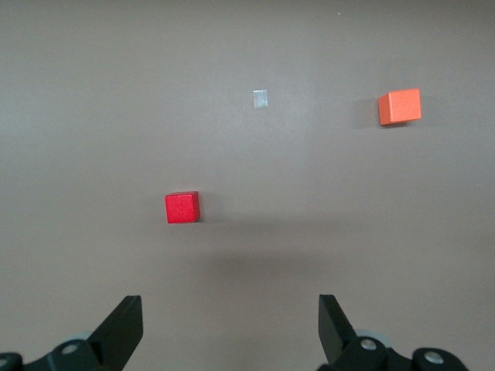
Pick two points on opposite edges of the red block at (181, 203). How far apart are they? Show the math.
Actual size: about 5.1 cm
Opposite edges: (181, 192), (183, 222)
Apparent size = sqrt((183 - 181)^2 + (222 - 192)^2) = 30 px
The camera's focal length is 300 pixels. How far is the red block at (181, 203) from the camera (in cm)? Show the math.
Depth = focal length * actual size / apparent size = 300 * 5.1 / 30 = 51.0 cm
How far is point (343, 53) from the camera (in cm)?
52.5
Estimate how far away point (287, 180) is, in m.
0.552
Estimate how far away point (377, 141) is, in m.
0.537
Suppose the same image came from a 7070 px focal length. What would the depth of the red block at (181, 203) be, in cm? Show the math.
Depth = focal length * actual size / apparent size = 7070 * 5.1 / 30 = 1201.9 cm
